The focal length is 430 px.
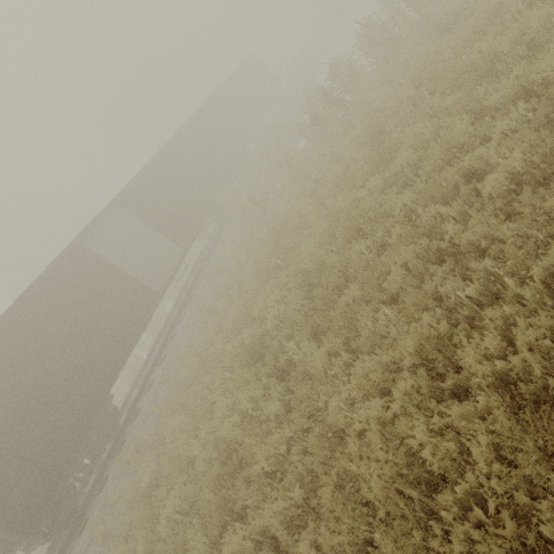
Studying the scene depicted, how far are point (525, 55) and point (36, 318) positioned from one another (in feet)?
44.2

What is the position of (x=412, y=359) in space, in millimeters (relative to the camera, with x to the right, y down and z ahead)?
(1457, 859, 4710)

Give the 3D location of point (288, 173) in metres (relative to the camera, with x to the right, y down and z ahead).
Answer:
(0.45, -4.10, 16.21)

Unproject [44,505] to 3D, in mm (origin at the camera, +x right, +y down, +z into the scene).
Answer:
(-5449, 5266, 10415)

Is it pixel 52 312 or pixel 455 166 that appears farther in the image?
pixel 52 312

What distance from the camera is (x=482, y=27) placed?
26.4 ft

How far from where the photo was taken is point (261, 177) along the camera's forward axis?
17.6 metres

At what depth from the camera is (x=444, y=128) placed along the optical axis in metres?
7.71

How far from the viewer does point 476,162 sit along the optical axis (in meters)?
5.86

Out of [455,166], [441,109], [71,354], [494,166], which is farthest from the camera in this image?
[71,354]

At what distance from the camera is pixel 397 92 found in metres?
10.3

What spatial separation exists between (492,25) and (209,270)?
13.3 metres

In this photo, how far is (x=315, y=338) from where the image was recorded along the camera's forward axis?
314 inches

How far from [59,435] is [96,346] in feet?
8.95

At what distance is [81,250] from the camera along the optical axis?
48.3ft

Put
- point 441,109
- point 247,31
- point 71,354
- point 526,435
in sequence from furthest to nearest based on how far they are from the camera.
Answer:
point 247,31 > point 71,354 > point 441,109 > point 526,435

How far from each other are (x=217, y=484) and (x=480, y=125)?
6942mm

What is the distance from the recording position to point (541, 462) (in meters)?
3.31

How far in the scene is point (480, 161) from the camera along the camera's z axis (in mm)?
5893

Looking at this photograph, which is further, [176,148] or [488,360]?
[176,148]

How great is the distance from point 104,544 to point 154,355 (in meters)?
7.38

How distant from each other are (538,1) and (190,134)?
1966cm

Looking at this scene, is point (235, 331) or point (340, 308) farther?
point (235, 331)
